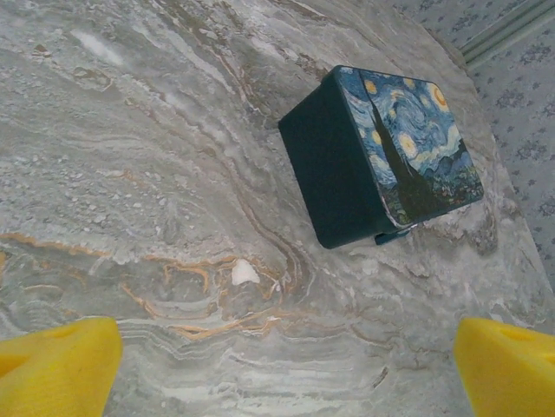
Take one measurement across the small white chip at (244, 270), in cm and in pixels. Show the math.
True size ≈ 1.5 cm
Opposite edges: (244, 259), (246, 282)
Size in pixels = √((246 − 244)² + (282 − 259)²) = 23 px
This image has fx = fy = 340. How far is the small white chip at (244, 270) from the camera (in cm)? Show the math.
Depth = focal length × true size ÷ size in pixels = 340 × 1.5 ÷ 23 = 22.2 cm
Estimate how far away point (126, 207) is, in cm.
20.2
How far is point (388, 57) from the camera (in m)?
0.48
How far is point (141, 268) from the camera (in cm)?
19.6
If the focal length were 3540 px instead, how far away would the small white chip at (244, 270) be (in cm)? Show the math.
Depth = focal length × true size ÷ size in pixels = 3540 × 1.5 ÷ 23 = 230.9 cm
